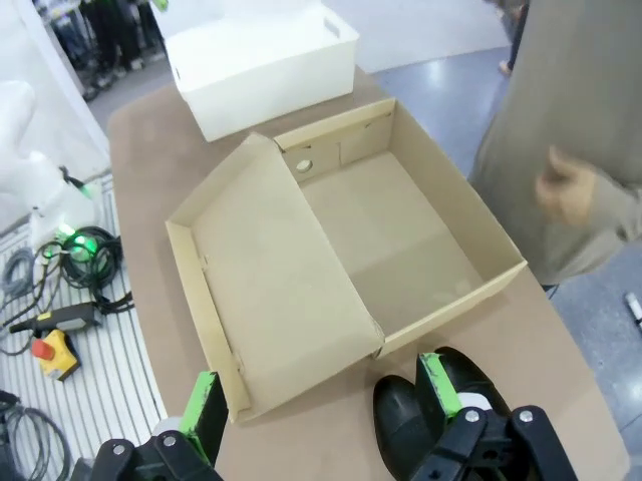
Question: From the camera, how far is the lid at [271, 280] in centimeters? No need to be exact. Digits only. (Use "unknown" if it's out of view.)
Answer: 47

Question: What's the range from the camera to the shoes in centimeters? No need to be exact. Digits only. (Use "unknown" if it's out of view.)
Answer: 40

